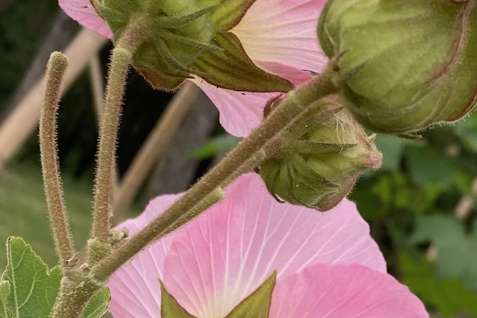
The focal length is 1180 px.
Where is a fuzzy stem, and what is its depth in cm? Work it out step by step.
Location: (223, 172)
Opposite edges: (97, 278), (331, 75)
Apparent span = sqrt((331 - 97)^2 + (278 - 75)^2) = 310 px
True span ≈ 7.3 cm
Distance = focal length * true span / apparent span = 1180 * 7.3 / 310 = 27.8 cm
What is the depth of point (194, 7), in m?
0.30
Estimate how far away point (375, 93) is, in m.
0.27
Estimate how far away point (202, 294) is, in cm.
34.5
